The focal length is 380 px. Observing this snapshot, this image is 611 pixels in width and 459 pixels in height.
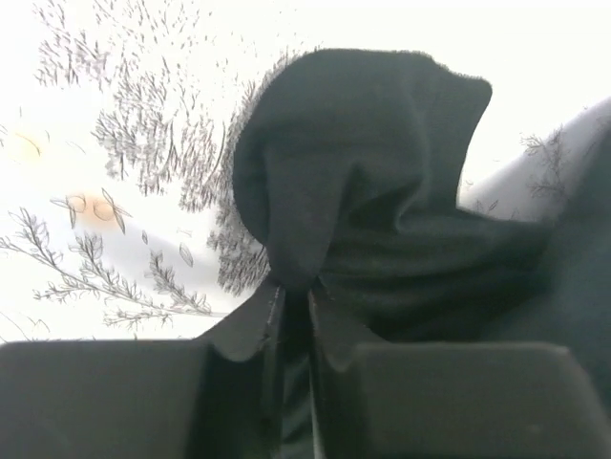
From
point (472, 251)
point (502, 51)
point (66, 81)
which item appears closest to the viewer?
point (66, 81)

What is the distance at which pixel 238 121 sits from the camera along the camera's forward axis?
0.13m

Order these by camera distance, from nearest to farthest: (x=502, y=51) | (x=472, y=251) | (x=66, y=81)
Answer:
(x=66, y=81)
(x=502, y=51)
(x=472, y=251)

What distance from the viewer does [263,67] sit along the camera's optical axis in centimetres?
12.5

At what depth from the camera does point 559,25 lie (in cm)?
13.9

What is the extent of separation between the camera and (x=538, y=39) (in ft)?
0.46

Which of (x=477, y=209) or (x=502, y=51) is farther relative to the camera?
(x=477, y=209)

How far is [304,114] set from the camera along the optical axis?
12.7 cm

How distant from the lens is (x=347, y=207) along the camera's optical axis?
0.14m

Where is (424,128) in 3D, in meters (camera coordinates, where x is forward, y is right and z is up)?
(0.142, 0.048, 0.040)

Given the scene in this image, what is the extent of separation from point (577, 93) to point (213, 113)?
0.479 ft

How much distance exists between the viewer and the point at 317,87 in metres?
0.13

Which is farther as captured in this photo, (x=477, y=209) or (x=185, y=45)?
(x=477, y=209)

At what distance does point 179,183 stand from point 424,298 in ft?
0.37

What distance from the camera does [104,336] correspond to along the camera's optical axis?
0.15 meters

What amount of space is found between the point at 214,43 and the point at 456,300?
14.4cm

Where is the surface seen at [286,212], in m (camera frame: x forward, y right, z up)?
(0.135, -0.004, 0.007)

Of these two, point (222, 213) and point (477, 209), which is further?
point (477, 209)

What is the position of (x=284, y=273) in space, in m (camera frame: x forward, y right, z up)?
(0.132, -0.005, -0.014)

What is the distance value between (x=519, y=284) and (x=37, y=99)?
0.652 ft

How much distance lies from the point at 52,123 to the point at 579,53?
19.4 centimetres

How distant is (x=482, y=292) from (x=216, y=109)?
5.42 inches

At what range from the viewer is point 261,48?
0.12 meters
